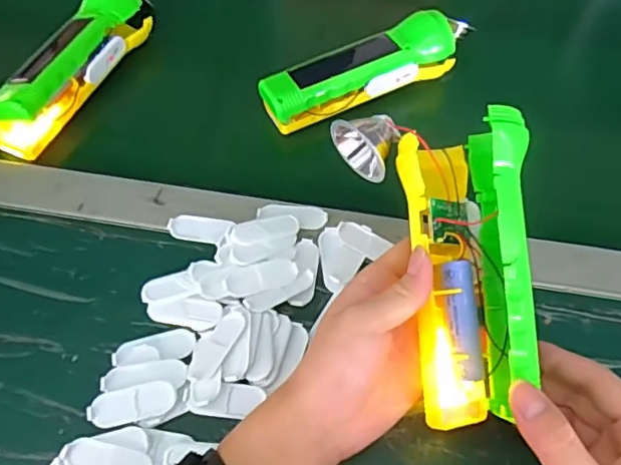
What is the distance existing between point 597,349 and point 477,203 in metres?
0.138

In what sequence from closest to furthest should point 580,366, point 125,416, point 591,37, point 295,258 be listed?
point 580,366, point 125,416, point 295,258, point 591,37

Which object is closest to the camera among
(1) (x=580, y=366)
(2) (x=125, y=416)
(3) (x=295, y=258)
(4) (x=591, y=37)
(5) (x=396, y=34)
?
(1) (x=580, y=366)

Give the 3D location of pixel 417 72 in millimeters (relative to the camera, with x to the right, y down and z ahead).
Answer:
(92, -137, 483)

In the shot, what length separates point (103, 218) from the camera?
1.390 feet

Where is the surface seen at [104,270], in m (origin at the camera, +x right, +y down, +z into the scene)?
(-0.141, 0.026, 0.400)

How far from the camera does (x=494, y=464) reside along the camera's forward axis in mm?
332

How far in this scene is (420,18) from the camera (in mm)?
471

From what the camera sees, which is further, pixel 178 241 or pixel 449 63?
pixel 449 63

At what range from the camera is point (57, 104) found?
46.4 centimetres

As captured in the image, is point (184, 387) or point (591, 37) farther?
point (591, 37)

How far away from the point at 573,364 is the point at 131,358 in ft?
0.848

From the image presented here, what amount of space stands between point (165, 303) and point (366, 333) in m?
0.156

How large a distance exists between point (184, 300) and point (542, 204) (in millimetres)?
936

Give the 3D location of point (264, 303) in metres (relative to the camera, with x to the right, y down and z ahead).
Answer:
(-0.030, 0.046, 0.376)

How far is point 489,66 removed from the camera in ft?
3.260

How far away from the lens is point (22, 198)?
430 mm

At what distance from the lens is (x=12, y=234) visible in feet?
1.358

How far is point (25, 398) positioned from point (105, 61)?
276 mm

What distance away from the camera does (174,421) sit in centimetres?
34.5

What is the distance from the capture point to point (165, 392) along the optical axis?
0.348 m

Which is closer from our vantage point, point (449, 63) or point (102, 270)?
point (102, 270)

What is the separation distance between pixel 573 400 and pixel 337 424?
130mm
